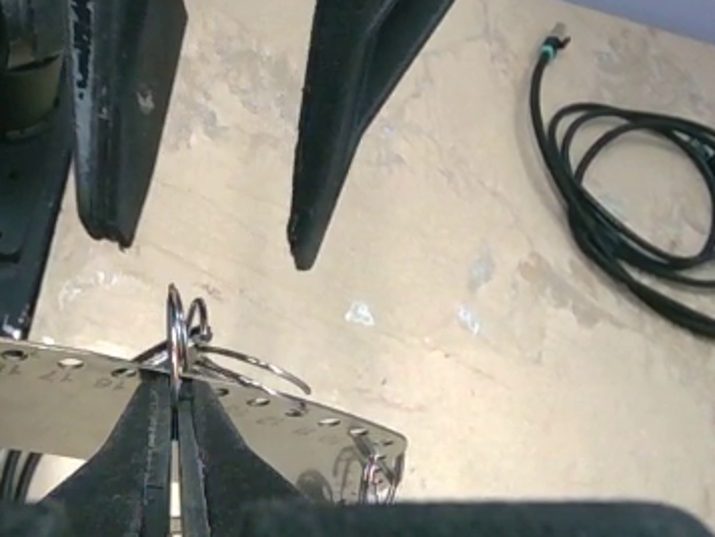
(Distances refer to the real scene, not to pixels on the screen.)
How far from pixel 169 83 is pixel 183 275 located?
1.037 ft

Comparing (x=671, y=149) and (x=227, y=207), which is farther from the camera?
(x=671, y=149)

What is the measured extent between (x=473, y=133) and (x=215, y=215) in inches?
8.34

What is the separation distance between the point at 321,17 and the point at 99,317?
34.8cm

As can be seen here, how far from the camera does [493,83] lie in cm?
66.3

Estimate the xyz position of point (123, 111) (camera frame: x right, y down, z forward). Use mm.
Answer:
(-41, -27, 146)

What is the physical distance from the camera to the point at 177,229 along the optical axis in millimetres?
492

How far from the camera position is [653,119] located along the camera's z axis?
0.69m

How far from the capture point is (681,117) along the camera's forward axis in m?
0.73

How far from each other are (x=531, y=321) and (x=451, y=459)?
0.373 feet

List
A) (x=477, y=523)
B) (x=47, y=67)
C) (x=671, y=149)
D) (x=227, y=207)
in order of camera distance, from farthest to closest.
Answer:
1. (x=671, y=149)
2. (x=227, y=207)
3. (x=47, y=67)
4. (x=477, y=523)

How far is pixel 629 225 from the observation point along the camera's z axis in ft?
2.09

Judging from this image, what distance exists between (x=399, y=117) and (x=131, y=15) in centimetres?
47.3

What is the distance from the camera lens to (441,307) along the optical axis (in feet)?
1.77

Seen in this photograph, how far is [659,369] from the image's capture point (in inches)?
22.92

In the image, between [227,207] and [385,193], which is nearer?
[227,207]

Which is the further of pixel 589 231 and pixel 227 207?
pixel 589 231

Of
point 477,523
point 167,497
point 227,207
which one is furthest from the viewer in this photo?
point 227,207

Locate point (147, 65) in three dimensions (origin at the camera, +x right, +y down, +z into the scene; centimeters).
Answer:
(-3.9, -3.8, 15.5)

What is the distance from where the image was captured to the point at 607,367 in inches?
22.25

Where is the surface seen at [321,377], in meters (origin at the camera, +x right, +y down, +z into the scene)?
(-0.022, 0.059, 0.481)

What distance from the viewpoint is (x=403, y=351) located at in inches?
20.16

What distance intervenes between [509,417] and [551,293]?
0.10 m
